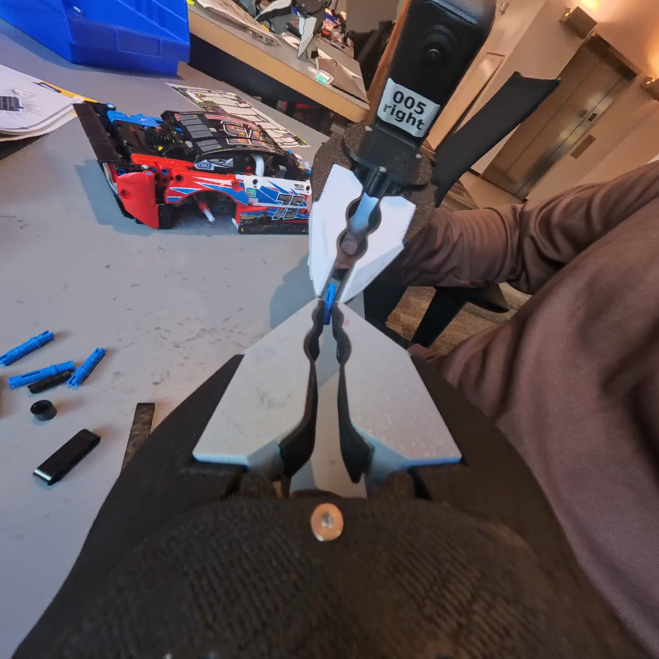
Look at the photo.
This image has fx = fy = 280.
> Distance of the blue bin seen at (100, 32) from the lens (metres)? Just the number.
0.367
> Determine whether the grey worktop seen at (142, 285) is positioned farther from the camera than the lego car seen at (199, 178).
no
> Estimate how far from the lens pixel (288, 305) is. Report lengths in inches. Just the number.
9.8
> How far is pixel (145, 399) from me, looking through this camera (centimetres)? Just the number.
15.6
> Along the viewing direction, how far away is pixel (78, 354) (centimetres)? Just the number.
15.7
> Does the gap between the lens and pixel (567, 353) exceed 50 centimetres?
no
